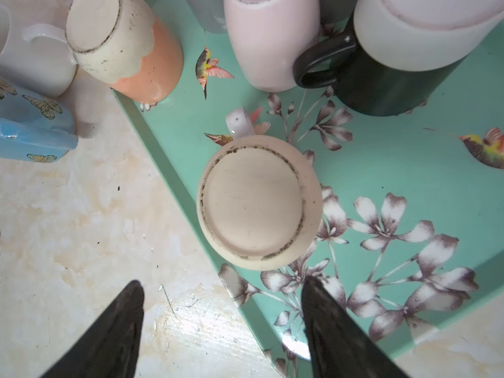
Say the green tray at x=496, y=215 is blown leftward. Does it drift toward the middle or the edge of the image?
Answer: The middle.
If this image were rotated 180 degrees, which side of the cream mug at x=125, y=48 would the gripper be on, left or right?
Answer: Left.
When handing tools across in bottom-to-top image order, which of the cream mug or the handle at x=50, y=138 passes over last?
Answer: The cream mug.
